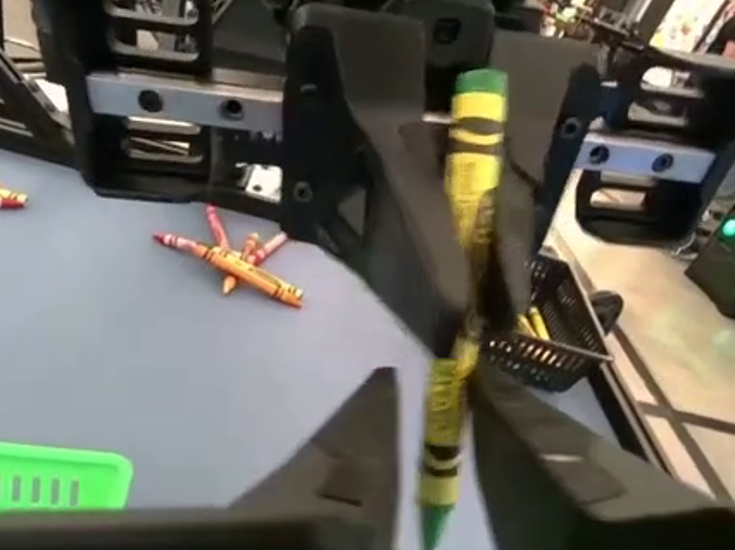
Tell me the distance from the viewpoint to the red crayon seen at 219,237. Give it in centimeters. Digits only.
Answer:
47.6
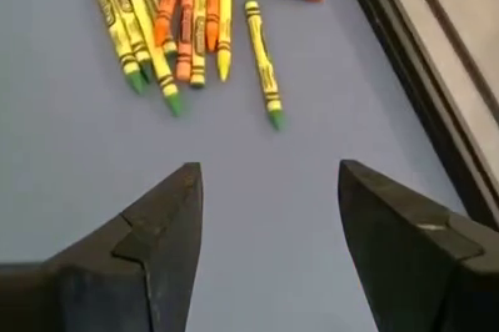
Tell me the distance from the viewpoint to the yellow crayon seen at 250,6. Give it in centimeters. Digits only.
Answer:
26.8
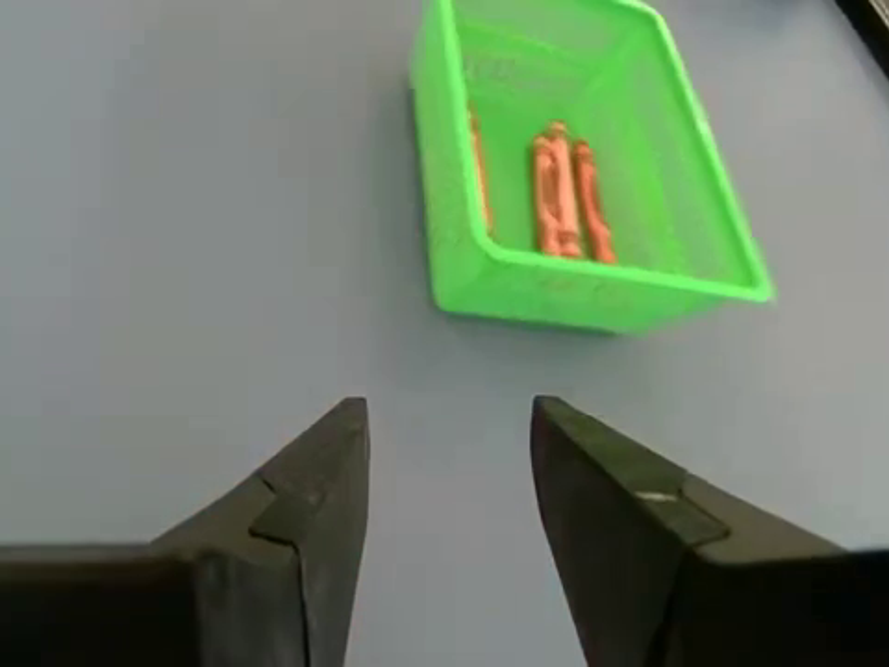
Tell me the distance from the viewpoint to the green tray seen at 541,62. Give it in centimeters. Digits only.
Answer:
28.1
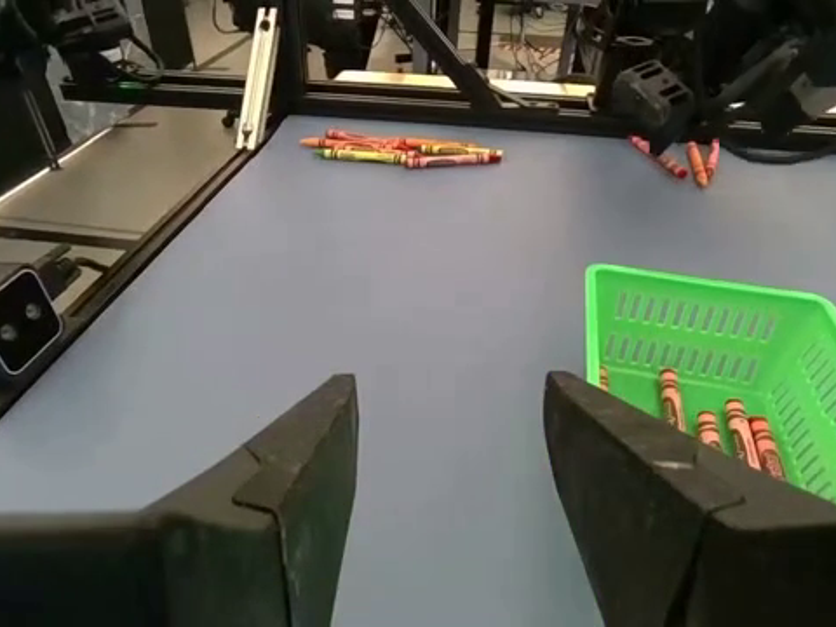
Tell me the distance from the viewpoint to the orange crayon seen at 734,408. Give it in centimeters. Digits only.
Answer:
27.5
